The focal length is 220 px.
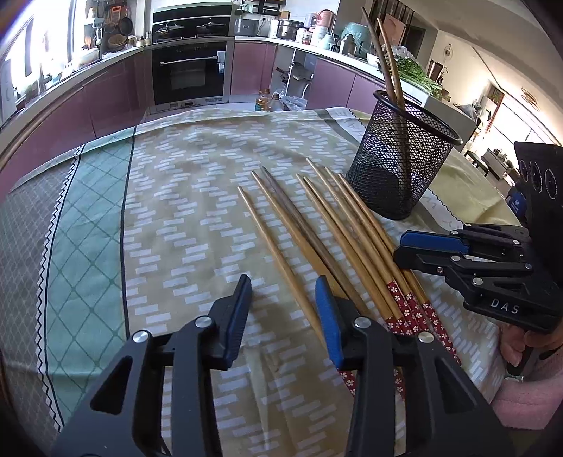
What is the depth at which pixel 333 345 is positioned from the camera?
7.2cm

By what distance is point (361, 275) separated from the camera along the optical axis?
142mm

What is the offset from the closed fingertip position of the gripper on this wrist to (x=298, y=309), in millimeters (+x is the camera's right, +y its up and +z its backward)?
(9, -15, 6)

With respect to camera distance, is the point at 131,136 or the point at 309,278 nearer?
the point at 309,278

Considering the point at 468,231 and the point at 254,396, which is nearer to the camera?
the point at 254,396

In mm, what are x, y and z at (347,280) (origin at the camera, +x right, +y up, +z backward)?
(43, -36, -139)

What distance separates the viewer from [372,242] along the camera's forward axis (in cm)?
16.5

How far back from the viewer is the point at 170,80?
1586 millimetres

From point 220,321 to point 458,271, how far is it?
5.61 inches

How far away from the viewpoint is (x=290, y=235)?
0.520ft

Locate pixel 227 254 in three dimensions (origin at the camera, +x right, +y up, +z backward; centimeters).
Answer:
(-3.7, -1.8, -14.0)

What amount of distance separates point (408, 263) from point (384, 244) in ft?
0.093

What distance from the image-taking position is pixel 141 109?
1549mm

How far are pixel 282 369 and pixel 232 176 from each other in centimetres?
15.8

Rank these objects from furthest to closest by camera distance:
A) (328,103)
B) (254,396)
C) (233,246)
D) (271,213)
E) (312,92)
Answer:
1. (312,92)
2. (328,103)
3. (271,213)
4. (233,246)
5. (254,396)

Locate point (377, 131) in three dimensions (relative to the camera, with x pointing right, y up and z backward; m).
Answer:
(0.078, 0.080, -0.155)

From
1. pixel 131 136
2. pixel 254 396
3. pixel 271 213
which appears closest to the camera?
pixel 254 396

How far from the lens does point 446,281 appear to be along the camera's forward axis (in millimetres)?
115

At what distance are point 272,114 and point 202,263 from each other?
0.786 ft

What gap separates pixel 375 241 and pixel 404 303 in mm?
56

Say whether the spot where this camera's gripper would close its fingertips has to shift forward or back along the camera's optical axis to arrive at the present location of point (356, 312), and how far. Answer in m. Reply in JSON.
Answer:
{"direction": "back", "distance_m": 0.045}

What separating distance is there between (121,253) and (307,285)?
0.132 meters

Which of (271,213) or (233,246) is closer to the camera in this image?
(233,246)

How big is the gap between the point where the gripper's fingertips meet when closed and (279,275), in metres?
0.008

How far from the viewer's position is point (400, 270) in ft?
0.482

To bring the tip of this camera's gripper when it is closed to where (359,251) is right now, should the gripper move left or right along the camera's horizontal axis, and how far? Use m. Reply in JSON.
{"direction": "right", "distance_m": 0.057}

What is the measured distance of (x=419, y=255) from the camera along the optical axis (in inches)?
5.21
